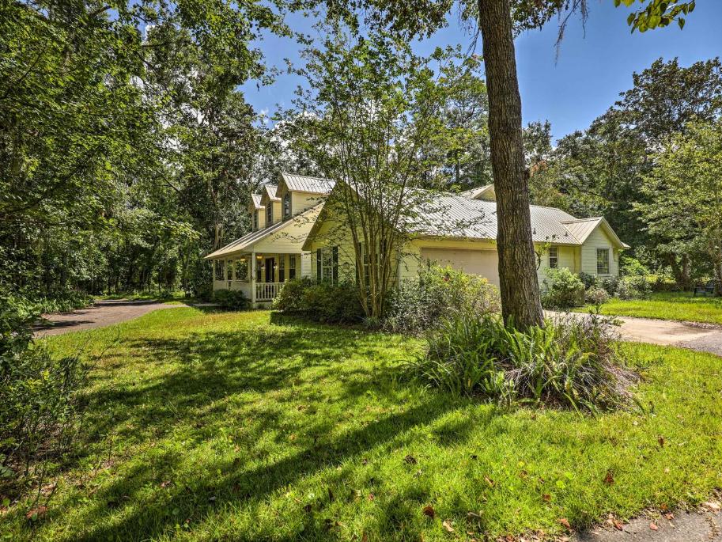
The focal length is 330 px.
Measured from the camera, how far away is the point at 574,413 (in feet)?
12.4

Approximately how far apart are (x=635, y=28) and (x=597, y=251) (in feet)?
64.0

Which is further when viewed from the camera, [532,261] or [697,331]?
[697,331]

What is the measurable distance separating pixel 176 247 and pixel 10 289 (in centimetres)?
2691

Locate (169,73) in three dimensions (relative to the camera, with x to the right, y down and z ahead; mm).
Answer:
(-5615, -5759, 9617)

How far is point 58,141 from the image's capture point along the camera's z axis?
15.0 feet

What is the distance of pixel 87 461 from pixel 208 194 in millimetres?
24732

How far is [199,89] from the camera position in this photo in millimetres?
7388

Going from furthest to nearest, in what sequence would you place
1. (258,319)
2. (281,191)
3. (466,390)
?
(281,191) > (258,319) > (466,390)

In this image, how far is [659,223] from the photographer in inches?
675

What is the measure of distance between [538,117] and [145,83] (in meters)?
38.7

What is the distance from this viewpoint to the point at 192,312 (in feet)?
50.7

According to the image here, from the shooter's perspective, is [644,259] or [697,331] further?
[644,259]

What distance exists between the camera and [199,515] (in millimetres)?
2356

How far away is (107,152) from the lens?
15.8 ft

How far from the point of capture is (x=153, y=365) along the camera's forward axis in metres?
6.29

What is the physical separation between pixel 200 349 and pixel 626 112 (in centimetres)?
3522

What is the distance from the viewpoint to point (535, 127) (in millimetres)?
36364

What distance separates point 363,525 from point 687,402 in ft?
14.0

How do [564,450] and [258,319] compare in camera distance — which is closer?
[564,450]

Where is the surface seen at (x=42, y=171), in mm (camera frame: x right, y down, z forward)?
(-5495, -1716, 5612)

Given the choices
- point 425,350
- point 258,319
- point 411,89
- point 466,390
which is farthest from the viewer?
point 258,319

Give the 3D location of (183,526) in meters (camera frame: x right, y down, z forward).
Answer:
(-1.21, 1.74, 2.25)
